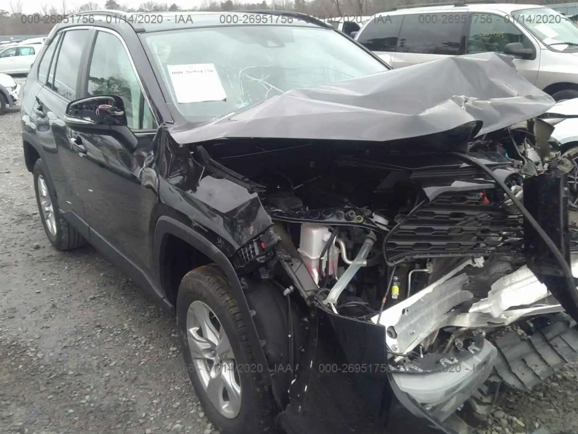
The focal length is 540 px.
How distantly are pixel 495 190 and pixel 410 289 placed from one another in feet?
1.73

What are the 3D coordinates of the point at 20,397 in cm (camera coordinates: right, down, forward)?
(-147, 99, 299)

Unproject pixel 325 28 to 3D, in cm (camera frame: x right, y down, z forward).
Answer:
(27, -140, 400)

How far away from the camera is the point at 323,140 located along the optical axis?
2050 millimetres

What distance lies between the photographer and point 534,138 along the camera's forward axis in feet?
8.85

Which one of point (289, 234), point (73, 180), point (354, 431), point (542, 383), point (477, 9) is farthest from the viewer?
point (477, 9)

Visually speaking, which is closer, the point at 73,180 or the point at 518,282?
the point at 518,282

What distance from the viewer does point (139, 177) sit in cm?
278

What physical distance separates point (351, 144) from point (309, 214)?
1.04ft

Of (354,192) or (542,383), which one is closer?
(354,192)

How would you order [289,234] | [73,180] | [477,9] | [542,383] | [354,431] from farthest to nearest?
[477,9], [73,180], [542,383], [289,234], [354,431]

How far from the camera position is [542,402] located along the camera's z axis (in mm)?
2613

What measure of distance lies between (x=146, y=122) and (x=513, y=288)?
1.97 metres

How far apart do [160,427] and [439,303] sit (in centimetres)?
152

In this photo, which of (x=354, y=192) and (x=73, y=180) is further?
(x=73, y=180)

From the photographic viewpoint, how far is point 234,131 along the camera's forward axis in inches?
85.1

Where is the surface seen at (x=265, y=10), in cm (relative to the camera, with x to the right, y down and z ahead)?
(-17, -149, 392)

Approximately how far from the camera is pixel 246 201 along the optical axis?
6.90 ft

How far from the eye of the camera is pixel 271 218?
2.09m

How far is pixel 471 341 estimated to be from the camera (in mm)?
2208

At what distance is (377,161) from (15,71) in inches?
965

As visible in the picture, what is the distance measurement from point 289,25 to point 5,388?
2868 millimetres

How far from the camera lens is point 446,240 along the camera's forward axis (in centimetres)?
205
